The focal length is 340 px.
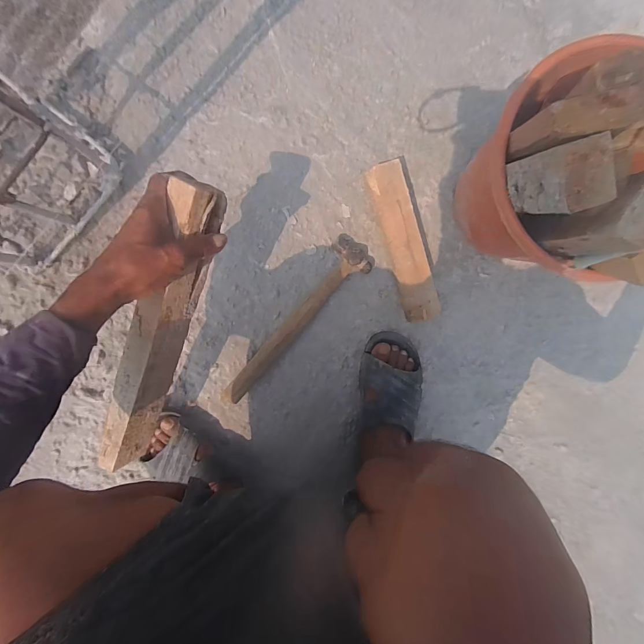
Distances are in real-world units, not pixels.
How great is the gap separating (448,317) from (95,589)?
1.964ft

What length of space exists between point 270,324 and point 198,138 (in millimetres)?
335

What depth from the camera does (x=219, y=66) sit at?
56.0 centimetres

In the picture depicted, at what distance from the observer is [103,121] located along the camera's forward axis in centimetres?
55.6

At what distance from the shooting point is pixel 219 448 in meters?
0.620

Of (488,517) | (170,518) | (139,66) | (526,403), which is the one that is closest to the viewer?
(488,517)

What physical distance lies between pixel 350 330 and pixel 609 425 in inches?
21.58

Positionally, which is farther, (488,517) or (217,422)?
(217,422)

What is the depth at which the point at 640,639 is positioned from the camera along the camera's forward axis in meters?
0.709

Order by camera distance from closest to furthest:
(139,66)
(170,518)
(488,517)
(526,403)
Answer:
(488,517) < (170,518) < (139,66) < (526,403)

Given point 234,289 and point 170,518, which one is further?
point 234,289

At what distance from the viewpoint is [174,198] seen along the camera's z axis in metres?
0.343

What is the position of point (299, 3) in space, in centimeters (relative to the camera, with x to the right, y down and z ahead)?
(-3.8, -54.4, 57.8)

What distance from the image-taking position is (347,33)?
589 mm

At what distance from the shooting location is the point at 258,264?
58.8 cm

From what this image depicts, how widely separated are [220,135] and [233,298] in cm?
27.4

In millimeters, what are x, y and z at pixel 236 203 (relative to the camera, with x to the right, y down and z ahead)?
(-145, -202, 574)

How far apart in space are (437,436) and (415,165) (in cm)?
50.2

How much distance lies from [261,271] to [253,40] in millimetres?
381

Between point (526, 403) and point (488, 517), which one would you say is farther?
point (526, 403)

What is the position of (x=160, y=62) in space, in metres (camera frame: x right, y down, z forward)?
(-0.262, -0.422, 0.549)

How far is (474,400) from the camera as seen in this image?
2.157 ft

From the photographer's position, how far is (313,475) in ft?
2.036
